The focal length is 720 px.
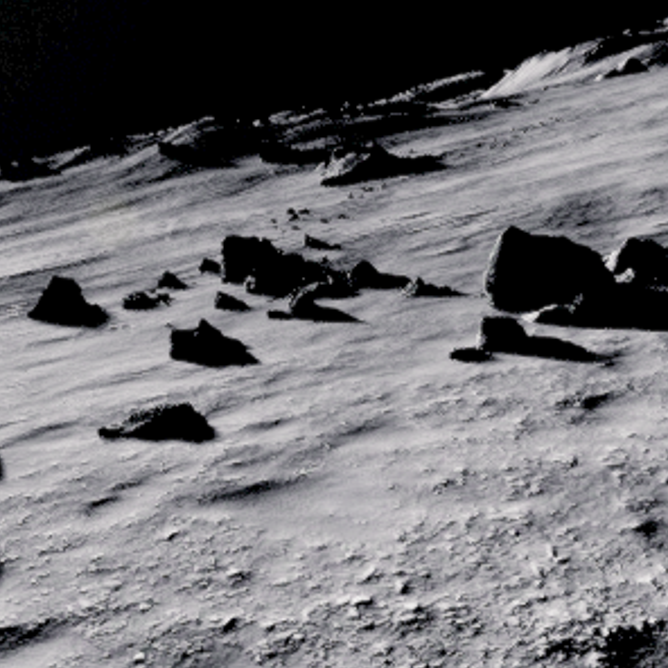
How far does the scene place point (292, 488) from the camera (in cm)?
597

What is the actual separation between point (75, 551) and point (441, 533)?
2.62 meters

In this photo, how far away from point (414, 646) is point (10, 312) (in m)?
21.8

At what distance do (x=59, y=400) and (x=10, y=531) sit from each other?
5023 mm

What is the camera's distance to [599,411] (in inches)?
284

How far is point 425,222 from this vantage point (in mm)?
25682

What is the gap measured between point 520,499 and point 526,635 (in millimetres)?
1670

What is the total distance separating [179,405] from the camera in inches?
323

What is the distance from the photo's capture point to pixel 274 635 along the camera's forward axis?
3.93 metres

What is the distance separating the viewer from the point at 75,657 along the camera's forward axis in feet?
12.5

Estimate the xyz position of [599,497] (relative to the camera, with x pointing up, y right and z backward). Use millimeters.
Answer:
(-1140, 1787, -5372)

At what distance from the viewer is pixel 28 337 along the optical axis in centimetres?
1721

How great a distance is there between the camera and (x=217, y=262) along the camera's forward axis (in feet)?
82.7

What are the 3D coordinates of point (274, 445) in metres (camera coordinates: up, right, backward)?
(-1.11, -0.63, -7.15)

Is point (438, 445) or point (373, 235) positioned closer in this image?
point (438, 445)

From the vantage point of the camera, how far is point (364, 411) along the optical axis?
8.03m

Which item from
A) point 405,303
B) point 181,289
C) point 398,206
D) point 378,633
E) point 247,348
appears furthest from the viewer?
point 398,206

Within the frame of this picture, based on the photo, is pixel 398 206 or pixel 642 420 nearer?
pixel 642 420

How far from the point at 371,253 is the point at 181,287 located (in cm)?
570

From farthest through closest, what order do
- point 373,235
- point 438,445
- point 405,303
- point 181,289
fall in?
point 373,235
point 181,289
point 405,303
point 438,445

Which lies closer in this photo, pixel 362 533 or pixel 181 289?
pixel 362 533

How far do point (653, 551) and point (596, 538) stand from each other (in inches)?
12.5

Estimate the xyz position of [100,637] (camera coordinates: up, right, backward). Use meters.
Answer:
(-1.75, -1.35, -3.99)
